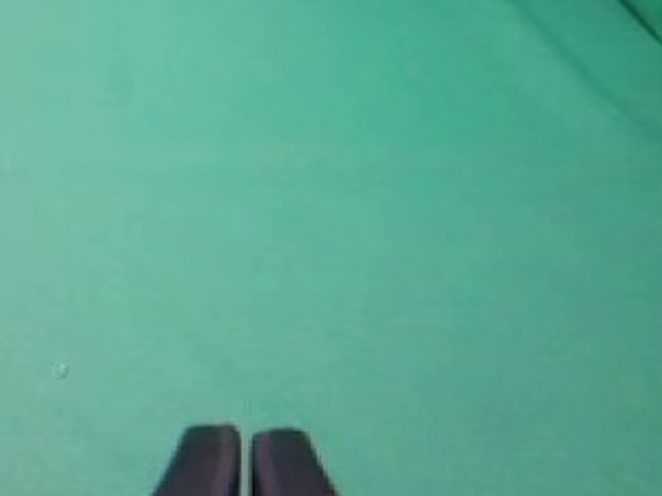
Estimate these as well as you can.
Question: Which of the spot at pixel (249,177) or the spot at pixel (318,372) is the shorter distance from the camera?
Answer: the spot at pixel (318,372)

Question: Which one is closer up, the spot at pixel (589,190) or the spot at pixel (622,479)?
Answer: the spot at pixel (622,479)

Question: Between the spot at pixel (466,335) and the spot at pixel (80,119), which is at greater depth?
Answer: the spot at pixel (80,119)

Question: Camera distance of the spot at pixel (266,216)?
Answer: about 36.7 centimeters

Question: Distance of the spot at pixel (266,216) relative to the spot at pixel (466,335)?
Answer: about 8.0 centimeters

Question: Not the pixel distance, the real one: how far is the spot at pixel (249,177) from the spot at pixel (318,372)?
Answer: about 9.4 centimeters

